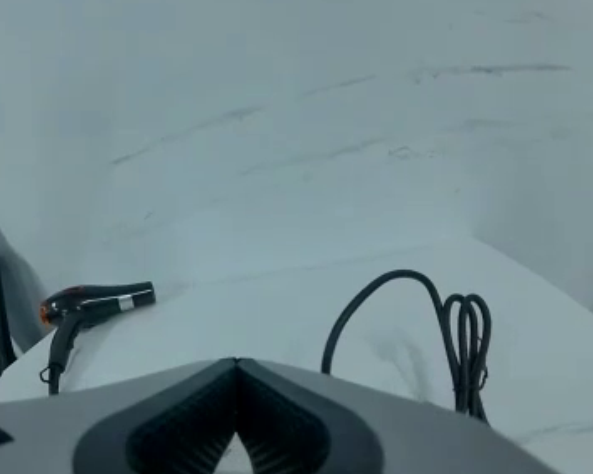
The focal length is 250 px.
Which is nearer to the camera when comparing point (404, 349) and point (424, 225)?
point (404, 349)

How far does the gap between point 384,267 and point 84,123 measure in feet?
2.173

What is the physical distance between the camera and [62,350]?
0.270m

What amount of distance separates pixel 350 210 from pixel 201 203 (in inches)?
10.84

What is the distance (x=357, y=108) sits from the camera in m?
0.405

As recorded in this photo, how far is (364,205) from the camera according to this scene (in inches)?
17.81

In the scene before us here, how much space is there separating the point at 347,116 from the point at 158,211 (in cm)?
39.8

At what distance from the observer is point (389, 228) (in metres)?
0.464

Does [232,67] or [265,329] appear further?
[232,67]

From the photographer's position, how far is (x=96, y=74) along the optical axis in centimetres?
36.4

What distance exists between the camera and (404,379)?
0.217m

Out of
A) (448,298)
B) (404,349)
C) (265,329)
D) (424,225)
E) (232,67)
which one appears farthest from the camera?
(424,225)

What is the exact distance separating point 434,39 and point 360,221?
35.4 centimetres

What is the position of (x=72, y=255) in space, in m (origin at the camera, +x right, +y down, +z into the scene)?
(-0.566, 0.048, 0.492)

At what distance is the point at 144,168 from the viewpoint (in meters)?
0.430

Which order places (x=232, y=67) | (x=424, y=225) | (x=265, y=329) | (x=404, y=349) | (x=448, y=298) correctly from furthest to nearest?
(x=424, y=225) > (x=232, y=67) > (x=265, y=329) > (x=404, y=349) > (x=448, y=298)

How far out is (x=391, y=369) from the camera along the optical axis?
0.764 feet

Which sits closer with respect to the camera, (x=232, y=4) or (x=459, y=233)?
(x=232, y=4)

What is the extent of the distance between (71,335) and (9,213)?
545 mm

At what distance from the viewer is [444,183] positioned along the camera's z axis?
1.441 feet

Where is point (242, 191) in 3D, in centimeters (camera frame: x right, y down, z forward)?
(-9.7, -8.3, 44.6)

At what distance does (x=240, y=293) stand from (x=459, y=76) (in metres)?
0.552

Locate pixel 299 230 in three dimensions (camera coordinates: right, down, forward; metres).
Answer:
(0.005, -0.012, 0.467)
